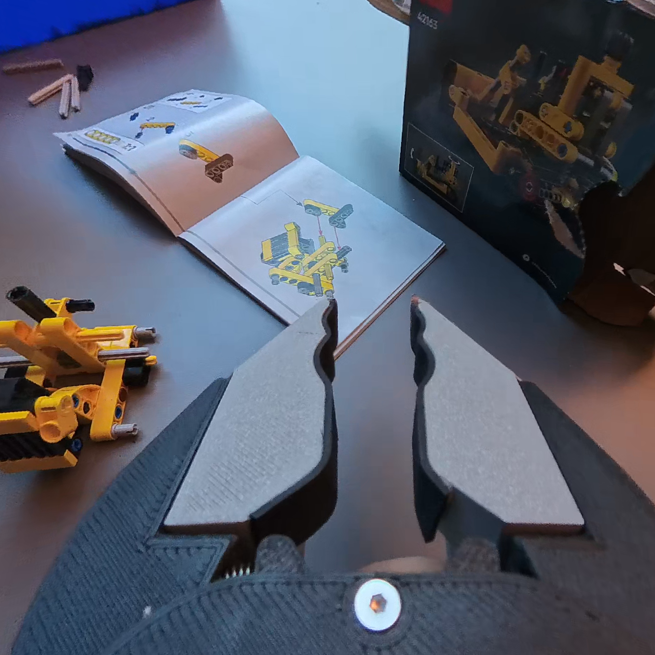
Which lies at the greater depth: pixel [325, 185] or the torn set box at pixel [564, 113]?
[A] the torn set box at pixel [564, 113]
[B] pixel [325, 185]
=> B
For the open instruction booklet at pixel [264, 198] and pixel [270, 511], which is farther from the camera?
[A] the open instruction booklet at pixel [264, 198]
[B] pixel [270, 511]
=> A
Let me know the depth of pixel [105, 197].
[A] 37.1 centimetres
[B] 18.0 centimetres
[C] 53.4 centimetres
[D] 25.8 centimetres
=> D
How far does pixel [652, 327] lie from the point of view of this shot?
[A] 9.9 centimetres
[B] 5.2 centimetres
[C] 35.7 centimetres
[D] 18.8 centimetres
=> D
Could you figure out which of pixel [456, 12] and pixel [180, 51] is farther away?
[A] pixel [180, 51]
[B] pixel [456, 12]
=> A
